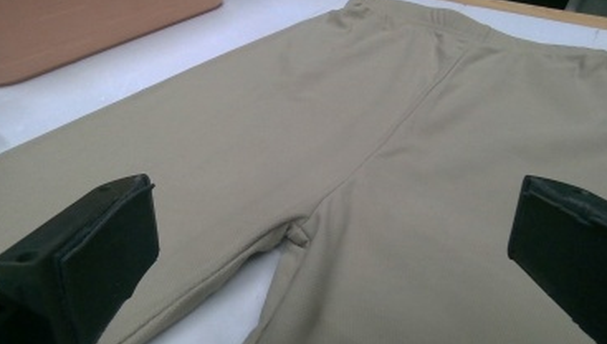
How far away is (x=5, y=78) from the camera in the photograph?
0.907ft

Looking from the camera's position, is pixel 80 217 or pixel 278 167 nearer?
pixel 80 217

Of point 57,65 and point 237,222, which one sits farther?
point 57,65

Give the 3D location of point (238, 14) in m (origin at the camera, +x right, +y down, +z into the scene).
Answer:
(-0.068, -0.167, 0.381)

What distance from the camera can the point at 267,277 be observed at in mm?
153

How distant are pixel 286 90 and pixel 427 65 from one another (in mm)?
116

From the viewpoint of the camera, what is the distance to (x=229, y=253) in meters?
0.162

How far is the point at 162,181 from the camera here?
0.198 metres

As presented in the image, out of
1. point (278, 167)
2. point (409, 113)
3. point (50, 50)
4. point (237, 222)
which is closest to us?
point (237, 222)

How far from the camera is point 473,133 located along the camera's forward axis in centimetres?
22.1

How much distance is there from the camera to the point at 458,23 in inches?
13.55

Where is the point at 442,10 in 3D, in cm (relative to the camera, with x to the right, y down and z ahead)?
(14.2, -16.5, 36.8)

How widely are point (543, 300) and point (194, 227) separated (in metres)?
0.154

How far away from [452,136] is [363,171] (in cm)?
6.5

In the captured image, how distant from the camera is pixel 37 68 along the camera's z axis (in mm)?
287

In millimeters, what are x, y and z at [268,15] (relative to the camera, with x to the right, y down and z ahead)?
(-36, -163, 376)

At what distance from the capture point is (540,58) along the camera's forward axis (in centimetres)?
29.0

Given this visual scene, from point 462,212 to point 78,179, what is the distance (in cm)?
20.7

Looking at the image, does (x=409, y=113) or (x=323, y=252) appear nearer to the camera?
(x=323, y=252)

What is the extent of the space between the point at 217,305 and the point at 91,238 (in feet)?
0.302

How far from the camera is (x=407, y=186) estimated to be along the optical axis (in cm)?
19.0

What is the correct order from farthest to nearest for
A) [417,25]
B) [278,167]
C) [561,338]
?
1. [417,25]
2. [278,167]
3. [561,338]

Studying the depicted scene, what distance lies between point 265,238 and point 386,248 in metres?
0.055
